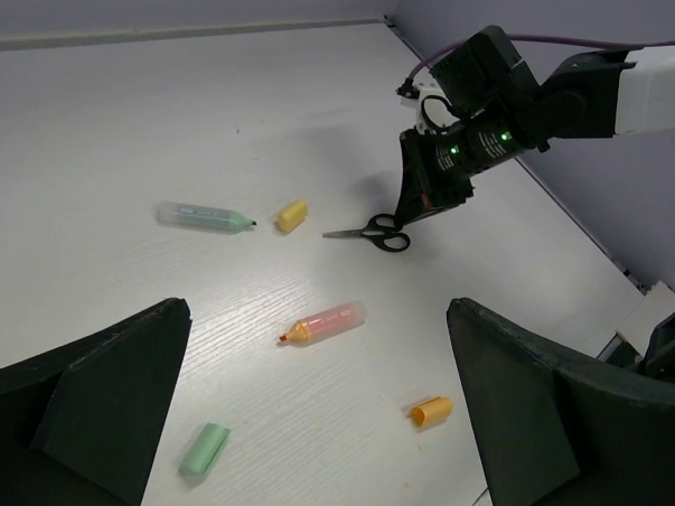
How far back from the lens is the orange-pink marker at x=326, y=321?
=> 452mm
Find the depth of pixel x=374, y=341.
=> 475mm
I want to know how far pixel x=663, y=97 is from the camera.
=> 336mm
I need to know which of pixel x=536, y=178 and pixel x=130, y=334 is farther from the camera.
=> Pixel x=536, y=178
